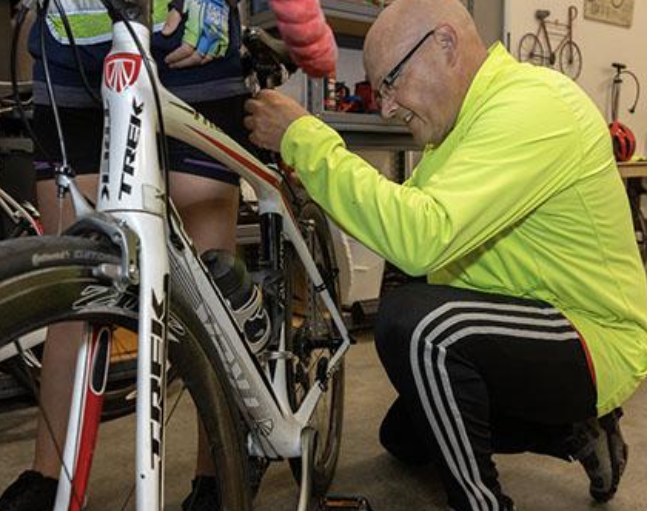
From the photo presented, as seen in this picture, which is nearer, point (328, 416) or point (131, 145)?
point (131, 145)

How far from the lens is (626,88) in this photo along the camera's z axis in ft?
16.0

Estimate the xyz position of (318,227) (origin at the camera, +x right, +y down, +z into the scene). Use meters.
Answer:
(-0.01, -0.06, 1.34)

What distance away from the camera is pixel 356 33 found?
2838 mm

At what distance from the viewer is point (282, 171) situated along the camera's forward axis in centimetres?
120

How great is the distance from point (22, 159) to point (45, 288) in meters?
1.64

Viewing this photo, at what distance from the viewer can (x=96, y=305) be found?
548mm

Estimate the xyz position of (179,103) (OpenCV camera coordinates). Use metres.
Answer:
(-0.17, -0.18, 0.72)

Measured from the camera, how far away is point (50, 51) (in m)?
0.94

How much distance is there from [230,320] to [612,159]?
71 cm

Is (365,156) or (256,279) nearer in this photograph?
(256,279)

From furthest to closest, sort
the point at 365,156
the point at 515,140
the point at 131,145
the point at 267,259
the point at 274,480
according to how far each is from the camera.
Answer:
the point at 365,156
the point at 274,480
the point at 267,259
the point at 515,140
the point at 131,145

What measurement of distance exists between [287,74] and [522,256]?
0.55m

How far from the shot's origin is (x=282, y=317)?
1.09 m

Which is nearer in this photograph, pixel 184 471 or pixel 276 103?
pixel 276 103

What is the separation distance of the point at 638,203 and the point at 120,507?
427 centimetres

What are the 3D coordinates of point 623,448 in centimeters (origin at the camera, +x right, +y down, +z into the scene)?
(61, 39, 124)

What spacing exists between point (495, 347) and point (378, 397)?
918 millimetres

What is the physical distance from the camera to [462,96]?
106 centimetres

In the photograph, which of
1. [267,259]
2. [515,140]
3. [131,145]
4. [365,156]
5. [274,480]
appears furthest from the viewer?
[365,156]

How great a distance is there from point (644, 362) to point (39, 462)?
3.66 feet

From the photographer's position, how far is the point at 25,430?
63.3 inches

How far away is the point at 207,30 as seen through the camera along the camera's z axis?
0.85 metres
